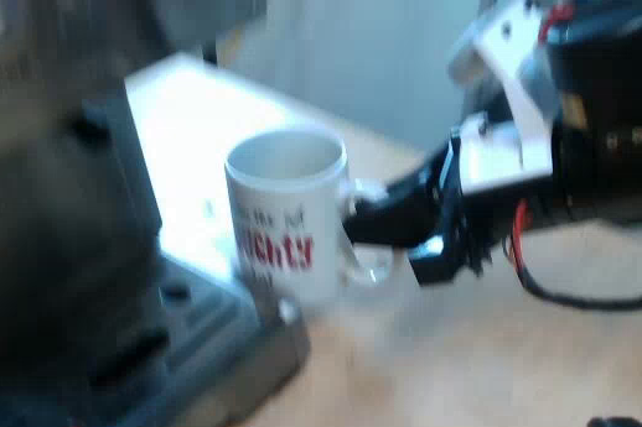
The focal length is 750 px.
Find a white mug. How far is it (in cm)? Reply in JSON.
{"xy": [291, 188], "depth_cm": 46.5}
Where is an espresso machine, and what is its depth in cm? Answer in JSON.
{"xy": [96, 358], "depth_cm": 43.5}
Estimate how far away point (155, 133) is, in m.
0.728
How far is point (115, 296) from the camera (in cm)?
47.3
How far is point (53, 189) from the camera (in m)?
0.433
